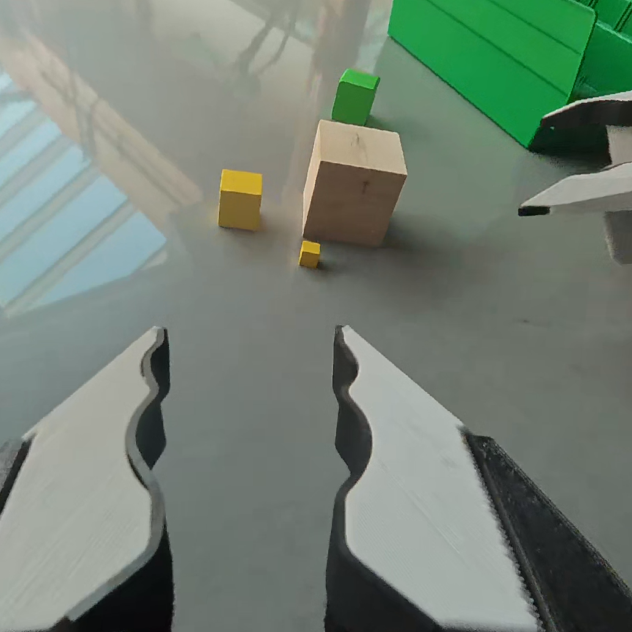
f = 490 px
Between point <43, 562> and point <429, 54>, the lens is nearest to point <43, 562>.
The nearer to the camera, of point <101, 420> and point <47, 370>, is point <101, 420>.
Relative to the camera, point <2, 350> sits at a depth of 211 mm.
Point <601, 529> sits 215 mm from the camera.
